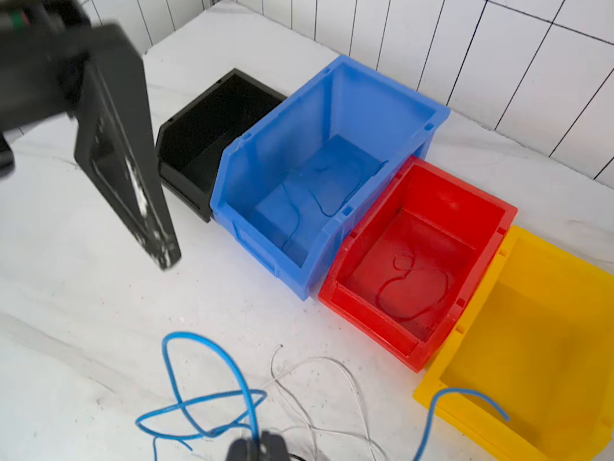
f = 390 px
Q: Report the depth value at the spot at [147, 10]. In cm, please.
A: 72.3
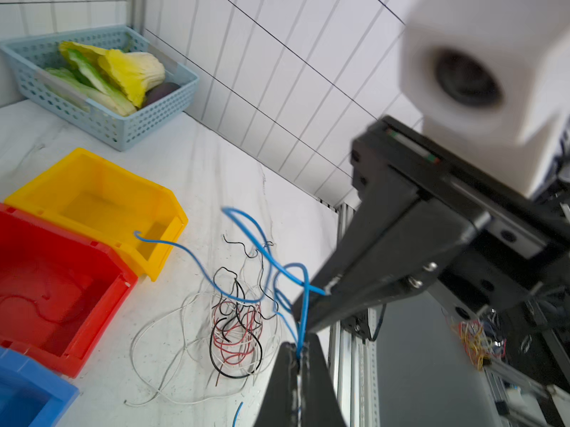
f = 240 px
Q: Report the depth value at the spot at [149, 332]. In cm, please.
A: 33.8
